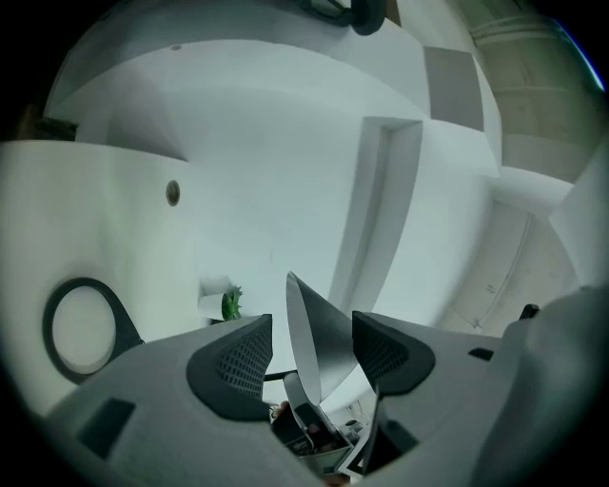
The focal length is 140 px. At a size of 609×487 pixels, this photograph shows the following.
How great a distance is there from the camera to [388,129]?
0.449 meters

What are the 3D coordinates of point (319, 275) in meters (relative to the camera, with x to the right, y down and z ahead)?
(0.052, 0.137, 0.610)

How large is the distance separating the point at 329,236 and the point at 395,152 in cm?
43.0

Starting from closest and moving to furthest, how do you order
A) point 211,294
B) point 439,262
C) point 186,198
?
point 186,198, point 211,294, point 439,262

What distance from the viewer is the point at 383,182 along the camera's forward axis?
1.738 feet

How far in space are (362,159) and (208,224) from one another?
58.3 centimetres

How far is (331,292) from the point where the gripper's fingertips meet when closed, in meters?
0.604

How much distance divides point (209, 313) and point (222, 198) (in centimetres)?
41.6

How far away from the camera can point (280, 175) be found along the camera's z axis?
41.9 centimetres

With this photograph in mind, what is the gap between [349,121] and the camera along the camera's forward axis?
407 mm

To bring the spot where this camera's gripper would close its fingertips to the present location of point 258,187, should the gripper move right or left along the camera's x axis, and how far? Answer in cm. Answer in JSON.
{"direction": "left", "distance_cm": 15.8}

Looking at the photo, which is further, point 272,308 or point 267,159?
point 272,308

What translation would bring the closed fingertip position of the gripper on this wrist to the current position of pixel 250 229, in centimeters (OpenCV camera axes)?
(-19.3, -9.9, 34.2)

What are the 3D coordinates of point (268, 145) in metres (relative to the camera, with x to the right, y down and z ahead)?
(-0.115, -0.297, 0.374)

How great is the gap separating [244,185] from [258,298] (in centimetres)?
44.5

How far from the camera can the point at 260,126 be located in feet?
1.132

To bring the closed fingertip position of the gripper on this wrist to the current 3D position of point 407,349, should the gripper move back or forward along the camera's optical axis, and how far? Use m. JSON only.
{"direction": "back", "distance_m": 0.069}

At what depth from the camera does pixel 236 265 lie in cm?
48.7

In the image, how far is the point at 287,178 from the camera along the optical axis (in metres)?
0.429

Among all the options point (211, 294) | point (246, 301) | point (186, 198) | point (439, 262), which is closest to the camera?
point (186, 198)

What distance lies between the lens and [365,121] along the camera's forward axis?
42.0 cm

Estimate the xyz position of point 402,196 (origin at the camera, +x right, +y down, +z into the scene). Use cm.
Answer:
(34.2, -17.1, 45.1)

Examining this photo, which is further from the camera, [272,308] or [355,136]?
[272,308]

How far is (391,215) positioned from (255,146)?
529mm

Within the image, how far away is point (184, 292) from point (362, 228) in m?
0.739

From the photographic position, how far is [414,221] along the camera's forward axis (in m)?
0.450

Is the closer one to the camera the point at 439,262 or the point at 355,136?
the point at 355,136
